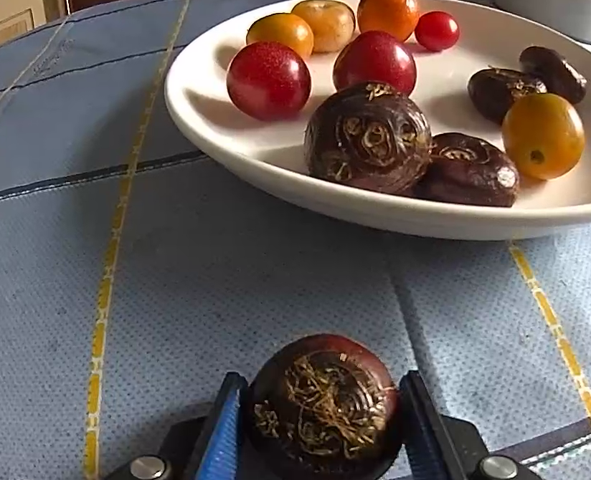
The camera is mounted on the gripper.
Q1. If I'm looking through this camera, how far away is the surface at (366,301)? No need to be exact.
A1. 15 centimeters

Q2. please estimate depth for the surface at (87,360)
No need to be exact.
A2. 14 centimeters

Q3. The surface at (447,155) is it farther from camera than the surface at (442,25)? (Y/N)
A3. N

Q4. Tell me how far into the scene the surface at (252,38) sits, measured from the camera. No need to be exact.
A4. 23 centimeters

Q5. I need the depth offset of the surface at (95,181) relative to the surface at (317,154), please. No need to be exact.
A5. 7 centimeters

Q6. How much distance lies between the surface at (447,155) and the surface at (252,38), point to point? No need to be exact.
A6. 14 centimeters

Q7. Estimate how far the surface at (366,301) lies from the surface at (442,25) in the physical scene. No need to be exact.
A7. 21 centimeters

